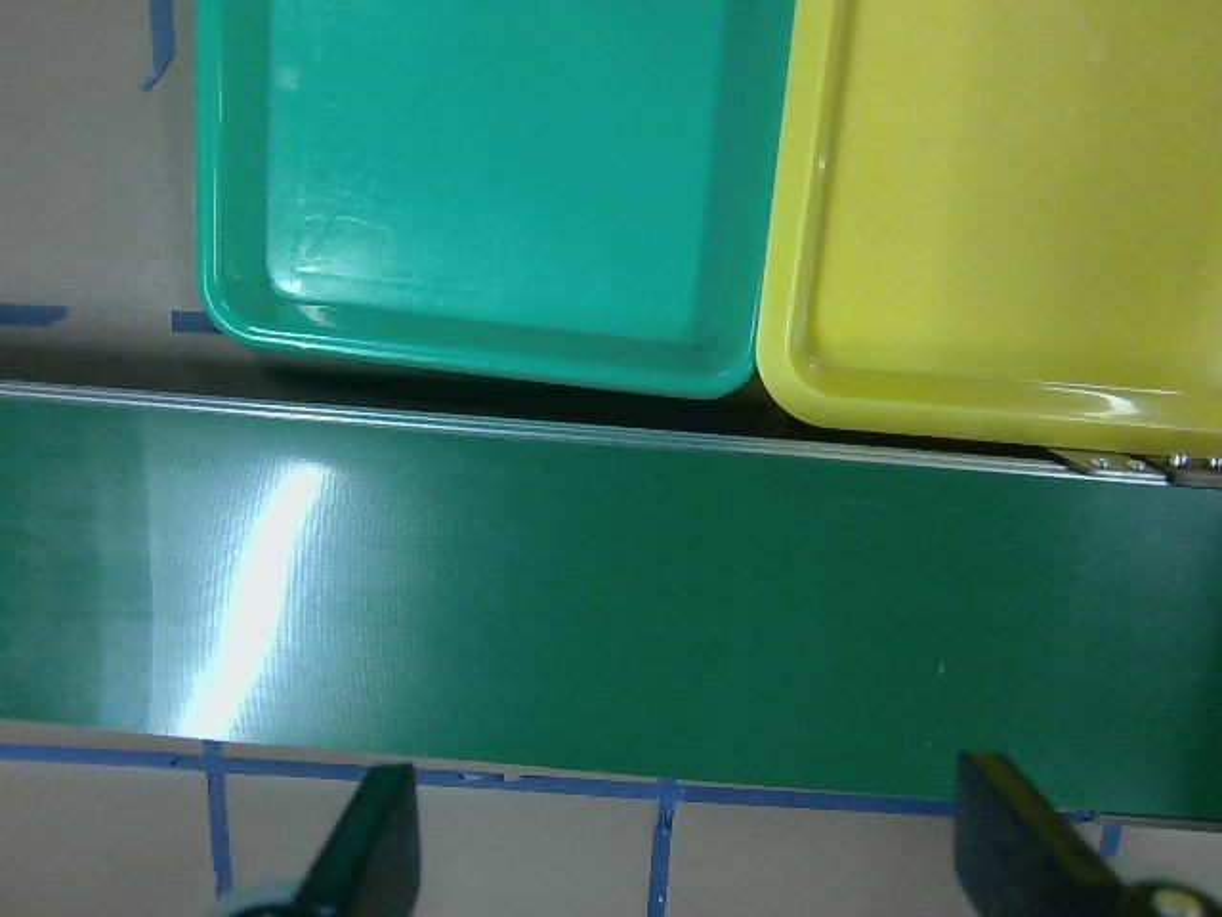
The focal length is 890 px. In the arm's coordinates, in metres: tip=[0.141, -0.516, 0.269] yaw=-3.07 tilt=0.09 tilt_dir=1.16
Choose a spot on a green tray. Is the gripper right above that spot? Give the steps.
Green tray: at (520, 190)
Where the gripper would land: (665, 507)
Offset right in the picture ≈ -0.062 m
Offset up in the picture ≈ 0.132 m
Picture right, in the arm's axes = (cos(yaw), sin(yaw)) = (cos(-3.07), sin(-3.07)) = (-0.997, -0.072)
Picture up, in the arm's axes = (-sin(yaw), cos(yaw)) = (0.072, -0.997)
Move = offset right · picture right + offset up · picture up = -0.062 · (-0.997, -0.072) + 0.132 · (0.072, -0.997) = (0.071, -0.127) m
Goal = tip + move = (0.141, -0.516) + (0.071, -0.127) = (0.212, -0.643) m
Length of the move = √(0.071² + (-0.127)²) = 0.145 m
Lined up (within 0.02 m)? 0.145 ≥ 0.02, so no
